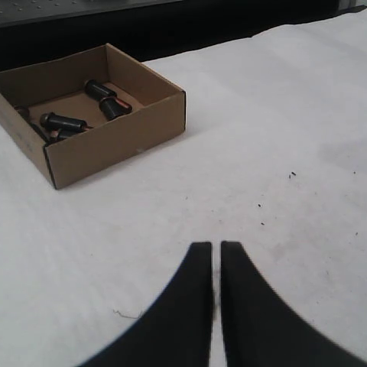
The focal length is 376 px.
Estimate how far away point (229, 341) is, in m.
0.097
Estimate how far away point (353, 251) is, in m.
0.300
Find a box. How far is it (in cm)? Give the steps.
Pixel: (120, 141)
Endpoints: (11, 137), (155, 71)
Apparent size = √((155 - 11)² + (137 - 71)²) = 158 px
Actual size ≈ 15.6 cm
Distance from the camera = focal length · actual size / apparent size = 376 · 15.6 / 158 = 37.1 cm
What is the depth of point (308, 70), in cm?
55.3
